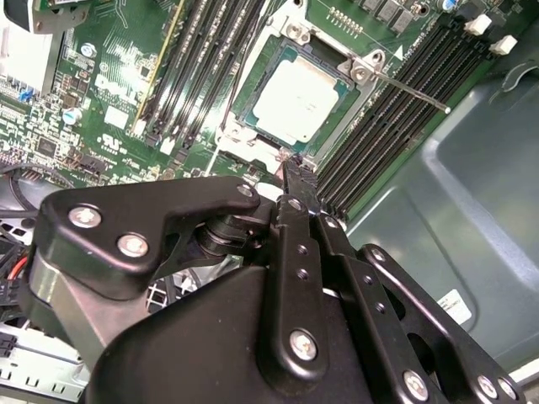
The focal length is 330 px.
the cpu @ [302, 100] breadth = 1.7 in.
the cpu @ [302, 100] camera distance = 8.0 in.
